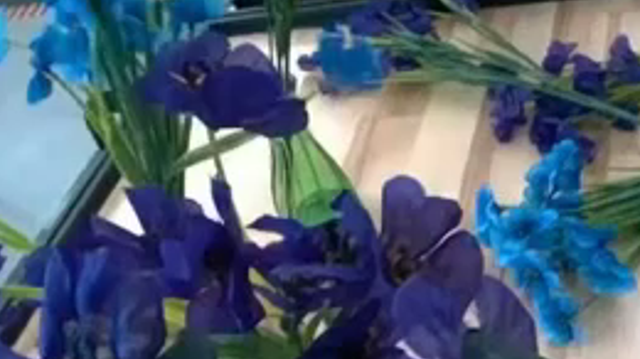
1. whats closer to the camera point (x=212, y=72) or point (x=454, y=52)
Point (x=212, y=72)
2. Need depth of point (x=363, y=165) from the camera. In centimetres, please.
63.7 cm
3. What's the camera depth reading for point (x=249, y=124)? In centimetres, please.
16.9 cm
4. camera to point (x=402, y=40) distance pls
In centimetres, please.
69.9 cm
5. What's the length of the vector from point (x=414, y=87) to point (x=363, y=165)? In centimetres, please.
10.0 cm
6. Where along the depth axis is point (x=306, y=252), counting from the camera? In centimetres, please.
16.1 cm
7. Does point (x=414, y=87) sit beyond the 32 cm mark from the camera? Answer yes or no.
Yes
